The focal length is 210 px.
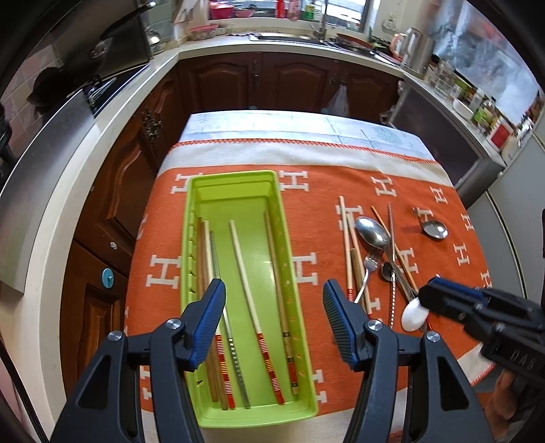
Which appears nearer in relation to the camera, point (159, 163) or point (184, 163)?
point (184, 163)

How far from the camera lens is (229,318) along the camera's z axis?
0.739ft

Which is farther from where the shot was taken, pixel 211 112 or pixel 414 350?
pixel 211 112

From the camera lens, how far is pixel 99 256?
280mm

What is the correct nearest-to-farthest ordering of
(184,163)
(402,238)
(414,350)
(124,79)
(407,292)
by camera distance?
(414,350)
(407,292)
(402,238)
(184,163)
(124,79)

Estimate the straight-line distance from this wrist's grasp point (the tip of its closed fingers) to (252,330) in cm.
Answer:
12.2

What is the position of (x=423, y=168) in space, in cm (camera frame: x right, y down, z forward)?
(38.2, -15.7, 40.6)

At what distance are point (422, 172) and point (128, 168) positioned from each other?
2.300 feet

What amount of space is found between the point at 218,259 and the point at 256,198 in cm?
10.9

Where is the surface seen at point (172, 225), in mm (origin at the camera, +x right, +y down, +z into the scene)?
(-144, -9, 280)

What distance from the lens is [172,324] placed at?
0.244 feet

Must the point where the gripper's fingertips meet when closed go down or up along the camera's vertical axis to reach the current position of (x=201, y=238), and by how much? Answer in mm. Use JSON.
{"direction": "up", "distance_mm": 26}

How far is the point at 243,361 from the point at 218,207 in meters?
0.21

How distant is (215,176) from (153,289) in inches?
6.80

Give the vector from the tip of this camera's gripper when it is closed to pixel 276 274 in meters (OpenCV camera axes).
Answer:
(0.006, 0.019, 0.125)

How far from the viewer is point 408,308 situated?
0.23 m

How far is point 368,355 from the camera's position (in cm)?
6.4

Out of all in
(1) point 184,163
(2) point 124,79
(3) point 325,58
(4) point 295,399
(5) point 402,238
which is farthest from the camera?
(3) point 325,58

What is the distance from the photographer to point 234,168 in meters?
0.34

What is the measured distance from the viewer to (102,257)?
0.941 ft

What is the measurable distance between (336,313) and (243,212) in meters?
0.23

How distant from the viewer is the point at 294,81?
0.78m

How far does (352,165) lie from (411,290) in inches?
9.79

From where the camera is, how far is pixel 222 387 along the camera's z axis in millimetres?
180

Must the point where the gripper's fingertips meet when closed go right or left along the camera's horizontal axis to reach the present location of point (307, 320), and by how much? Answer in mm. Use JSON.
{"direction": "right", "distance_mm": 44}

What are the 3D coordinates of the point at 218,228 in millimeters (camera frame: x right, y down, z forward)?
(-73, -3, 282)

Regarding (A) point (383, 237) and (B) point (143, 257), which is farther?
(A) point (383, 237)
